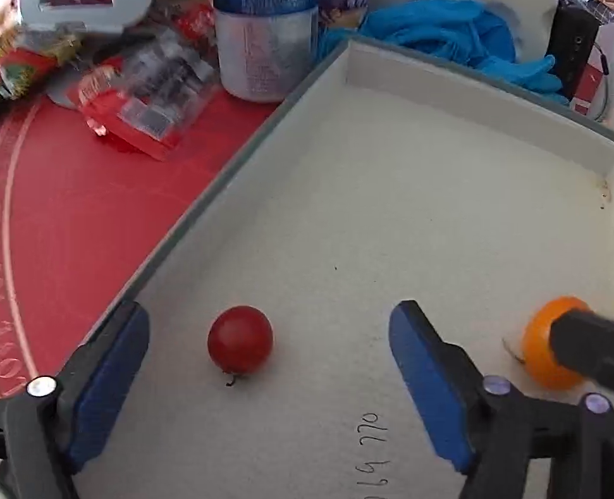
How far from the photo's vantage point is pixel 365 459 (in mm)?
114

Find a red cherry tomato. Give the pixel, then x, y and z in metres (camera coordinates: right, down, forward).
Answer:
(240,339), at (-0.020, 0.029, 0.120)

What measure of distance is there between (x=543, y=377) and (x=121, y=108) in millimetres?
241

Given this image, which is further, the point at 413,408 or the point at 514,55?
the point at 514,55

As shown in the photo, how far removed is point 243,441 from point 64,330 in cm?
8.7

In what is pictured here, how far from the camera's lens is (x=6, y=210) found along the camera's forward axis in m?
0.170

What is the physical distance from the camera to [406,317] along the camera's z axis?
0.351ft

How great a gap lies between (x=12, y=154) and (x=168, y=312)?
179 millimetres

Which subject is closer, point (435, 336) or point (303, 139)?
point (435, 336)

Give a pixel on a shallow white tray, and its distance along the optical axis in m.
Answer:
(405, 179), 0.190 m

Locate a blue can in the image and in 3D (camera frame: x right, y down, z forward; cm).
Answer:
[264,9], at (-2.0, -12.6, 17.6)

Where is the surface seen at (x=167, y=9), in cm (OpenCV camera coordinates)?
(-10.2, -17.9, 23.9)

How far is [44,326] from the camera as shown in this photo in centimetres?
13.6

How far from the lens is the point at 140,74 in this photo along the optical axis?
209 millimetres

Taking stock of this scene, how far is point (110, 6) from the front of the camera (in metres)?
0.183

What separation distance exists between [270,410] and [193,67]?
0.212m

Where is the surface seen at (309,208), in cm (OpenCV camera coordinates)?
(0.1, -1.8, 17.5)

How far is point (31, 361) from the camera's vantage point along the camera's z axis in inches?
4.93

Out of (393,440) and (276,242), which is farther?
(276,242)

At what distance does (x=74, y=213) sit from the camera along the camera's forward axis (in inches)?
6.82
